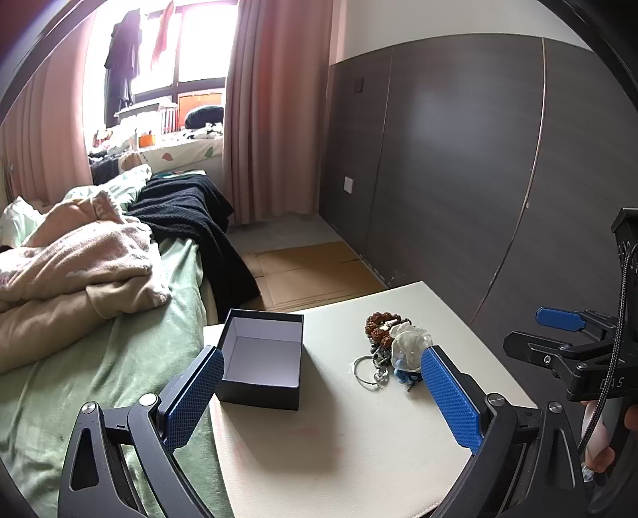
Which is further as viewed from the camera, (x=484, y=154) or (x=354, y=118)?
(x=354, y=118)

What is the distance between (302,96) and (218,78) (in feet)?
4.090

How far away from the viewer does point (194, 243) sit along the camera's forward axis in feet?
2.007

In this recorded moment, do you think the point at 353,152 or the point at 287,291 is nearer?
the point at 287,291

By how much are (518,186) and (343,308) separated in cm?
60.5

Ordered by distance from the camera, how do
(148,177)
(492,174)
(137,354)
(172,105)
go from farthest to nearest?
(172,105), (148,177), (492,174), (137,354)

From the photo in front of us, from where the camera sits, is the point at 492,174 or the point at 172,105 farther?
the point at 172,105

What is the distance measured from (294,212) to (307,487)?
1735mm

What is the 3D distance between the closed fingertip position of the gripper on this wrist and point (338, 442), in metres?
0.192

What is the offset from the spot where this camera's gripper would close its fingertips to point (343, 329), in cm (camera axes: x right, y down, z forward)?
(3.6, 5.0, 25.7)

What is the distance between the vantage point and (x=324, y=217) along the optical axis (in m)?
1.794

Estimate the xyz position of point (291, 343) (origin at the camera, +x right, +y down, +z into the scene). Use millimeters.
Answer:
(-44, 98, 352)

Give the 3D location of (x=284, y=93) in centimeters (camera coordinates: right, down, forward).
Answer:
(-22.5, -114.0, 119.5)

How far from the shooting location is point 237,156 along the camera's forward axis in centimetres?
132.3

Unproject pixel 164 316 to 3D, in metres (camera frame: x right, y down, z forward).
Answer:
(-0.280, 0.071, 0.370)

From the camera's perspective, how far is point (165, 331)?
34.4 cm

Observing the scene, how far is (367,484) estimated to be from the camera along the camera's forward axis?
19.3cm

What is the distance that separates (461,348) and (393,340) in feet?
0.464

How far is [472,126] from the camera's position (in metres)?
0.568

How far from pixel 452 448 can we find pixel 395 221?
97.8 cm

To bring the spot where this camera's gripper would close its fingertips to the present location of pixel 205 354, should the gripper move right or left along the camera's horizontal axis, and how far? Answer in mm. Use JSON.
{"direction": "left", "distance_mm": 50}

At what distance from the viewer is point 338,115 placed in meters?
1.297

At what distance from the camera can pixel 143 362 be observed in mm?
284

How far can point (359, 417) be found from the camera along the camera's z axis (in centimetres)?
26.6

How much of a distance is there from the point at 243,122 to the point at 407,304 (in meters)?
1.380

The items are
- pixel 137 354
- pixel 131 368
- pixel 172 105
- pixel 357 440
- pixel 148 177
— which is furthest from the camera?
pixel 172 105

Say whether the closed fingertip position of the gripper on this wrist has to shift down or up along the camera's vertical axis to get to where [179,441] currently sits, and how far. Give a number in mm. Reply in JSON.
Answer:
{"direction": "down", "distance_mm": 23}
